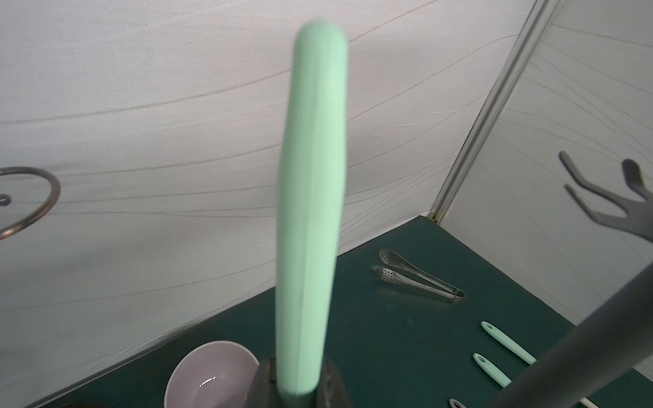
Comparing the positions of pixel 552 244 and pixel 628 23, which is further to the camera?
pixel 552 244

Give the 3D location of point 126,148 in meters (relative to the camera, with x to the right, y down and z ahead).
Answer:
(-0.186, -0.048, 0.262)

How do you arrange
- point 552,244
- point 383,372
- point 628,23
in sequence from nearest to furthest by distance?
point 383,372, point 628,23, point 552,244

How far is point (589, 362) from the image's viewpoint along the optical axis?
0.135 meters

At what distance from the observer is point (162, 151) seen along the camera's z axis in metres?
0.285

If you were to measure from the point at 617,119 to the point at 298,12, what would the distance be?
0.585 meters

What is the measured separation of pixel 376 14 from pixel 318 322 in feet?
1.260

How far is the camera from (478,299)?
62.4cm

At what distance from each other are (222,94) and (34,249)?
22.2 cm

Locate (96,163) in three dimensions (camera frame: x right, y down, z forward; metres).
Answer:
(-0.207, -0.034, 0.251)

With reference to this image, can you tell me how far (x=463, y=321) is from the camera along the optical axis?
57.3 centimetres

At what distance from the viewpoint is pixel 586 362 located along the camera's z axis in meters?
0.135

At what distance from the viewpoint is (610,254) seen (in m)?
0.610

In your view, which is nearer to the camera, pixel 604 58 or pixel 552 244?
pixel 604 58

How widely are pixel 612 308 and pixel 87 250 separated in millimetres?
392

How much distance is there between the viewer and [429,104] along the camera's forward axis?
549 millimetres

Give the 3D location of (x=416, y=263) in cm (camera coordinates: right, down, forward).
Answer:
(19.0, 12.1, 66.8)

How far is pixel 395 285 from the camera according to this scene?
60.2cm

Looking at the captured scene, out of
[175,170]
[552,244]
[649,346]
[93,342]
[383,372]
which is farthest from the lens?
[552,244]

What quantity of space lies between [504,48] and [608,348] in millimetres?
619

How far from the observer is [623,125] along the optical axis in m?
0.559

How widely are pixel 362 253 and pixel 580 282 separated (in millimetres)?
436
